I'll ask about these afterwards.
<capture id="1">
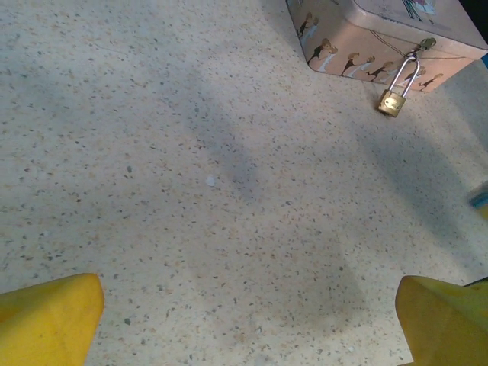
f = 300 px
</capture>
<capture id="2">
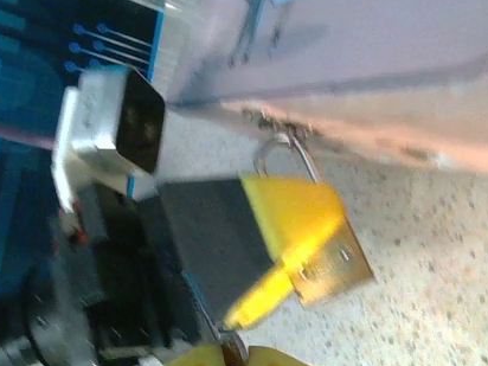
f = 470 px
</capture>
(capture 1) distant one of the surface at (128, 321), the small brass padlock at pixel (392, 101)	the small brass padlock at pixel (392, 101)
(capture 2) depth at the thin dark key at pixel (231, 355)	8.5 centimeters
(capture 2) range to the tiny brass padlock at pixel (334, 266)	17.3 centimeters
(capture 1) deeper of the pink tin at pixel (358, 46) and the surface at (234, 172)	the pink tin at pixel (358, 46)
